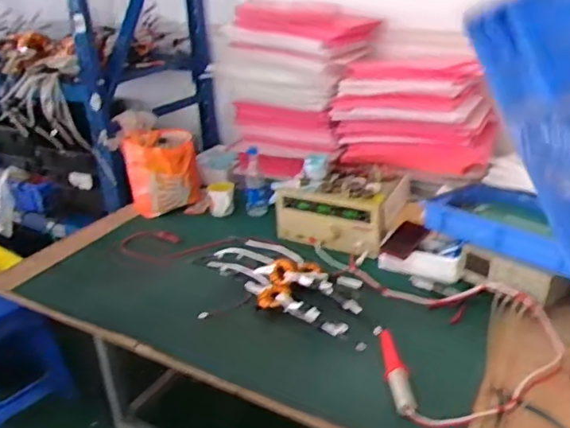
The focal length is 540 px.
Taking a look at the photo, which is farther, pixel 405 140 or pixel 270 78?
pixel 270 78

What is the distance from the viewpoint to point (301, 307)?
1.278 meters

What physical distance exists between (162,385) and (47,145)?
1.024m

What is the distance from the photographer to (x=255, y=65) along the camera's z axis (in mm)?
2044

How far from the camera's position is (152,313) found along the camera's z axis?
160.5cm

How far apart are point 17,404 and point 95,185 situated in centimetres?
79.1

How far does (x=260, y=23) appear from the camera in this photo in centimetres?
192.4

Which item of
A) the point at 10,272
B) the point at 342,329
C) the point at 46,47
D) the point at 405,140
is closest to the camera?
the point at 342,329

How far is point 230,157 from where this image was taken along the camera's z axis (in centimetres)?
202.3

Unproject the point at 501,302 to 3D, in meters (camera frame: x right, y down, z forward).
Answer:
(0.491, 0.201, 1.233)

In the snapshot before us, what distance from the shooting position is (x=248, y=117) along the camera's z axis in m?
1.944

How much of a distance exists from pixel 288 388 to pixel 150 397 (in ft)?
2.426

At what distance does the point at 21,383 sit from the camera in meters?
1.742

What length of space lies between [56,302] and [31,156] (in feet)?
3.007

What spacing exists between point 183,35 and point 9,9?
0.767 metres

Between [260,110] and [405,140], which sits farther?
[260,110]

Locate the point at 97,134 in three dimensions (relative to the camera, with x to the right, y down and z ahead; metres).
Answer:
(-0.670, -0.286, 1.947)

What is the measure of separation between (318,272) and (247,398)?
396 mm

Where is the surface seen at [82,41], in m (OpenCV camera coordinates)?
(-0.698, -0.593, 1.877)

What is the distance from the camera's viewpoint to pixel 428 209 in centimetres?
146.1

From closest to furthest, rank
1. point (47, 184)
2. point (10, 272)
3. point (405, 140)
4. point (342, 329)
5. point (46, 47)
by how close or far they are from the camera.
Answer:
point (342, 329), point (10, 272), point (405, 140), point (46, 47), point (47, 184)

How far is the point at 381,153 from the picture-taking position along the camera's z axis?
168.7 cm
